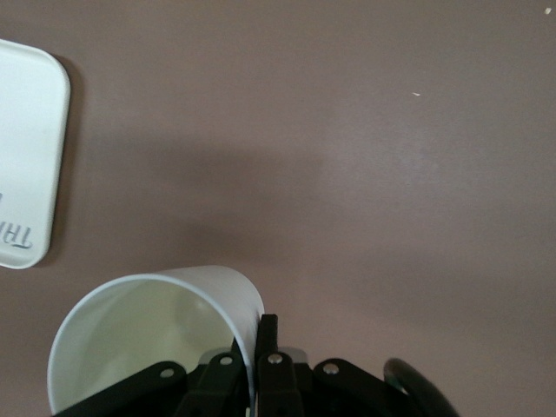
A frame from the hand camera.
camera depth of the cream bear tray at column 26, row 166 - 13.3 in.
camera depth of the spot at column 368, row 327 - 13.4 in.
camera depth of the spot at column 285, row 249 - 13.2 in.
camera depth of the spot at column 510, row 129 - 12.0 in.
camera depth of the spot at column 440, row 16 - 11.7 in.
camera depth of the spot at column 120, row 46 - 12.5 in.
